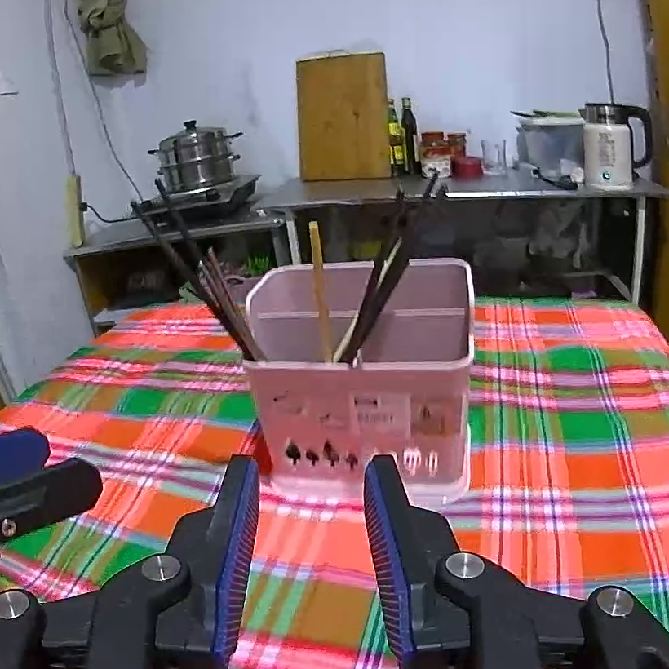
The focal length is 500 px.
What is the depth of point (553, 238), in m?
1.503
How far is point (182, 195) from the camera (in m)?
1.432
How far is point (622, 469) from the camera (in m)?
0.308
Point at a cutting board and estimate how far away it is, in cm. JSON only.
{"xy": [340, 90], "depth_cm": 152.8}
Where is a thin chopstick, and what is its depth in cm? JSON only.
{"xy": [326, 333], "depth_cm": 33.3}
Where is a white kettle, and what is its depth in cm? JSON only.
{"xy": [607, 138], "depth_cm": 106.4}
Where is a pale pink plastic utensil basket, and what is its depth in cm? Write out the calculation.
Location: (403, 403)
Edge pixels: (249, 381), (468, 381)
Span in the image = 468 - 249 = 219 px
Actual span ~ 13.7 cm
Depth = focal length * actual span / span in the image = 500 * 13.7 / 219 = 31.3 cm
